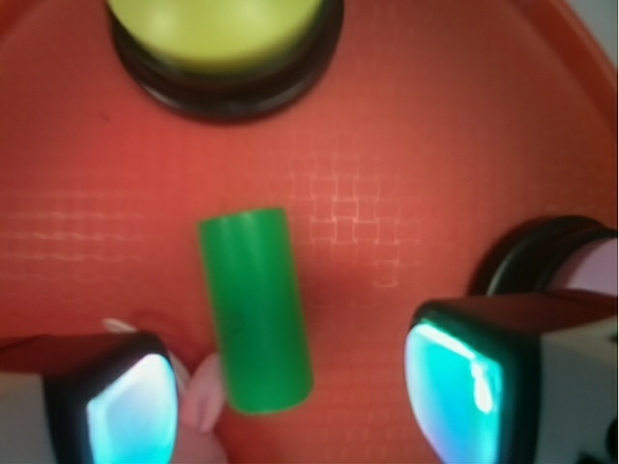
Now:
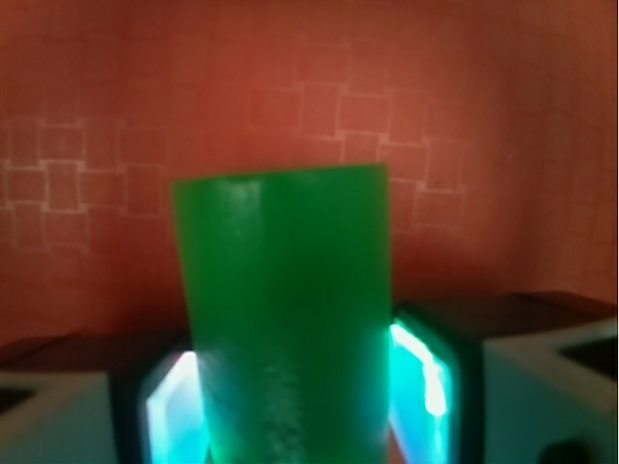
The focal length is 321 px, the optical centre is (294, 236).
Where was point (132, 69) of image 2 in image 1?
[166, 168]
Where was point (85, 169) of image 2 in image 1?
[141, 218]
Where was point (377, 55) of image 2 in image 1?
[288, 158]
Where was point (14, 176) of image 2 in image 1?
[101, 222]
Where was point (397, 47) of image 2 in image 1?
[298, 153]
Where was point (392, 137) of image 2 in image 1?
[298, 197]
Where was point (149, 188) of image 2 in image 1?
[175, 227]
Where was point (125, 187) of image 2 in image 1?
[162, 227]
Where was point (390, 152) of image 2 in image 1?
[298, 205]
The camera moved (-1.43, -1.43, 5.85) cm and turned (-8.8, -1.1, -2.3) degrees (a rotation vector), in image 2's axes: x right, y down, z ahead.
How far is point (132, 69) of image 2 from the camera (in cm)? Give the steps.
Same point in image 1: (166, 168)
Lens distortion: too large to triangulate
Depth by eye ≈ 5.8 cm
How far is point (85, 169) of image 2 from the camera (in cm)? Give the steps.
Same point in image 1: (141, 218)
Lens distortion: too large to triangulate
Depth by eye ≈ 6.1 cm
